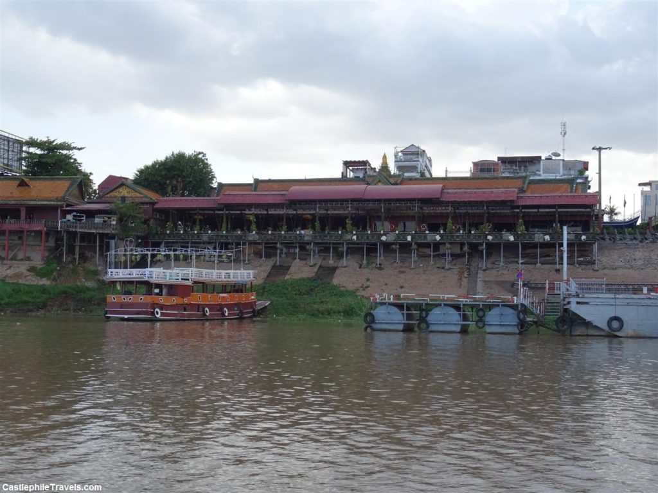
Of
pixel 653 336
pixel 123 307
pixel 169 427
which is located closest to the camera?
pixel 169 427

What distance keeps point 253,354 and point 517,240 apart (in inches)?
1524

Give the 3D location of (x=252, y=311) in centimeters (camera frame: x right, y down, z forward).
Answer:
(-585, 501, 5600)

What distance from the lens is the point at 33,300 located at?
2313 inches

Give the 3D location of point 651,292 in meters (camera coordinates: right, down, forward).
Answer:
(21.02, 3.00, 47.53)

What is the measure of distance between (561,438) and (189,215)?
6622 centimetres

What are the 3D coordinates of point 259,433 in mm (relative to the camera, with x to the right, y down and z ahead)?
(-1686, 4530, 17625)

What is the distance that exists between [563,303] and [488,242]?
2238cm

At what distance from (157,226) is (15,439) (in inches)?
2345

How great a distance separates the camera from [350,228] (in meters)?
70.4

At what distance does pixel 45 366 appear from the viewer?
90.4 feet

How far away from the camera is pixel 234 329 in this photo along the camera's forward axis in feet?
149

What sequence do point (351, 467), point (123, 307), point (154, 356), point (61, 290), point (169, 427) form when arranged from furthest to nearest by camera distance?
point (61, 290) > point (123, 307) > point (154, 356) > point (169, 427) > point (351, 467)

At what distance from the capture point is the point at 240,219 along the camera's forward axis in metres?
79.2

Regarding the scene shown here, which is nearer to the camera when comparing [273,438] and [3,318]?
[273,438]

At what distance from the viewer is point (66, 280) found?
6525 cm

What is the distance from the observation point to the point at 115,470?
14.5 m

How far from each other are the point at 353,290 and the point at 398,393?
3904 cm

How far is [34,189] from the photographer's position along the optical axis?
74.2 metres

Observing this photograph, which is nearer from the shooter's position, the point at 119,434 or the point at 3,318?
the point at 119,434

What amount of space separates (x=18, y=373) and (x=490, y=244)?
49.9 metres

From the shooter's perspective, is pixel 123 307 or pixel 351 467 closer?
pixel 351 467

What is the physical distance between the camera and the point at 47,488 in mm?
13391
